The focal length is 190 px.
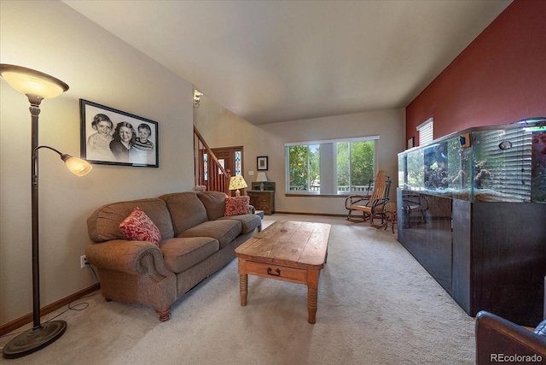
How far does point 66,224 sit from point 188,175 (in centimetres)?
159

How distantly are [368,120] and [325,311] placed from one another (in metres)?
4.54

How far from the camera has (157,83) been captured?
103 inches

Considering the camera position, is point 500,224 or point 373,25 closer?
point 500,224

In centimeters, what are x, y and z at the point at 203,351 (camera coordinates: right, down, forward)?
(-43, 105, 120)

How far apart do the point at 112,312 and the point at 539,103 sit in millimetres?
3807

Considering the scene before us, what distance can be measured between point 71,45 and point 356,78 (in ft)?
11.3

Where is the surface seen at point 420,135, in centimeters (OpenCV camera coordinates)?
(291, -93, 381)

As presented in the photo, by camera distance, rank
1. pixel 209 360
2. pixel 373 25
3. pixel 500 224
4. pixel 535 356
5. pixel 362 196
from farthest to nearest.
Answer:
pixel 362 196 > pixel 373 25 > pixel 500 224 > pixel 209 360 > pixel 535 356

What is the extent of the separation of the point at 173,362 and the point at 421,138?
15.7 feet

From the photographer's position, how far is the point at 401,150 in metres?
4.55

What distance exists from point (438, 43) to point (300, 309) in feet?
10.6

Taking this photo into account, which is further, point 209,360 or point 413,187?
point 413,187

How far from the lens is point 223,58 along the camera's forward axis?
2.52m

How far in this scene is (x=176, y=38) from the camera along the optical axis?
215 centimetres

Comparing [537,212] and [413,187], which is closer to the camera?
[537,212]

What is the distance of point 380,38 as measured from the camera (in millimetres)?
2158

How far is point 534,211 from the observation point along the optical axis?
134cm

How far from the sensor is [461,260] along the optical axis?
156cm

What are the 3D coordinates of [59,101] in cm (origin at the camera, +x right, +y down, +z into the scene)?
(-186, -70, 168)

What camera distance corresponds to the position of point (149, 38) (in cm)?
215

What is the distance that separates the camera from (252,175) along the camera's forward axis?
19.4ft

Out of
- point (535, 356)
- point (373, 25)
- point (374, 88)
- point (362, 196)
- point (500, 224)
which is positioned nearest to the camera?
point (535, 356)
